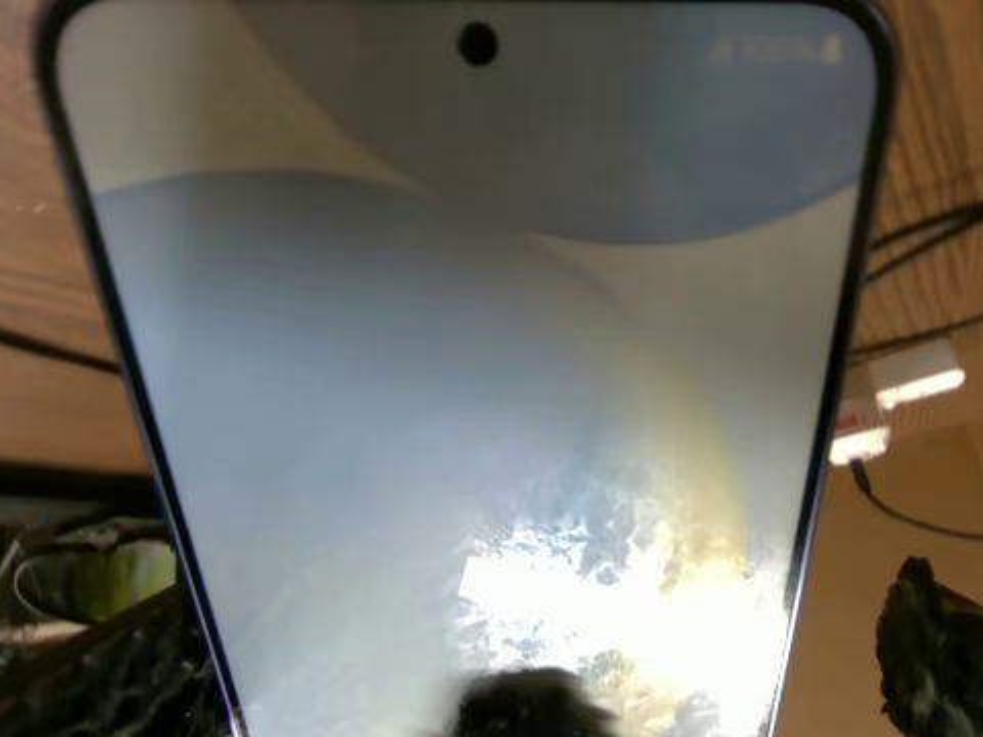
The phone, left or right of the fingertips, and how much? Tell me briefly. Just about 0.8 cm left.
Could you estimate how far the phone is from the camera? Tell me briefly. Roughly 5.9 cm from the viewpoint.
